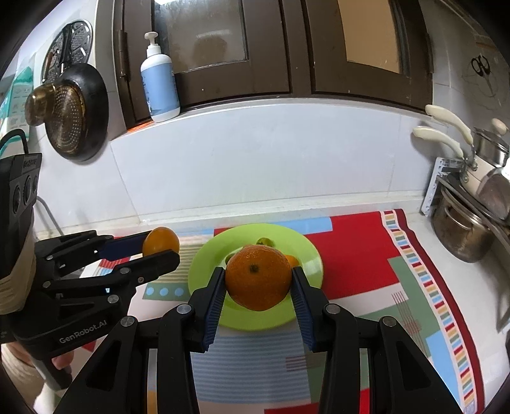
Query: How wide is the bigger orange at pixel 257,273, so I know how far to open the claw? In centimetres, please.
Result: Looks like 4 centimetres.
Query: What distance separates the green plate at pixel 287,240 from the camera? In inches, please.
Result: Depth: 14 inches.
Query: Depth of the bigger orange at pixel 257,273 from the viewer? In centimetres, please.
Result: Somewhere near 10 centimetres.
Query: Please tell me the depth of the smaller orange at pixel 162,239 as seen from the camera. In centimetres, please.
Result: About 15 centimetres.
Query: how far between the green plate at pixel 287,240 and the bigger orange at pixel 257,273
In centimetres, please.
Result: Somewhere around 26 centimetres.
